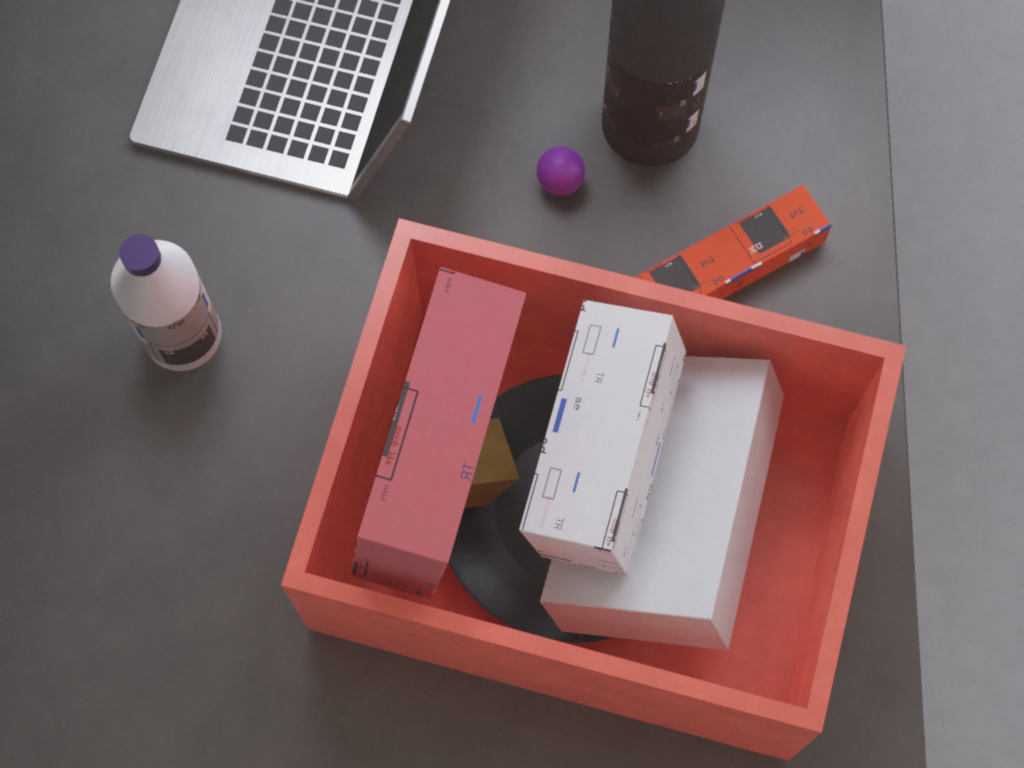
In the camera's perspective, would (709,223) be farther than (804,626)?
Yes

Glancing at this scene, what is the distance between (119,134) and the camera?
159.6 centimetres

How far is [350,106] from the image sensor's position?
62.56 inches

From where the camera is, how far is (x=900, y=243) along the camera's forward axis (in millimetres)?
2486

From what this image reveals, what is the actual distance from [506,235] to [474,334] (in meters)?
0.318

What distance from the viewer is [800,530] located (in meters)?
1.472

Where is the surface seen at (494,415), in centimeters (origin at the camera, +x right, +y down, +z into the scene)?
(-1.5, 2.6, 148.7)

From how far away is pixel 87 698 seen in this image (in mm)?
1436

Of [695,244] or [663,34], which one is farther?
[695,244]

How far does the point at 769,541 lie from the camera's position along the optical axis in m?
1.470

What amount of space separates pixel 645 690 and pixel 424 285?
1.279 ft

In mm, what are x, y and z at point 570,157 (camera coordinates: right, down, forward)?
(51, -196, 1540)

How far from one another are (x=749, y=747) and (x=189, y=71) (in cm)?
76.8

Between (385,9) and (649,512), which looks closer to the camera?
(649,512)

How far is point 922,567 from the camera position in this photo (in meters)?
2.340

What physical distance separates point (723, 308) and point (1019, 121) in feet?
4.439

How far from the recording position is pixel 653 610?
130.7 cm
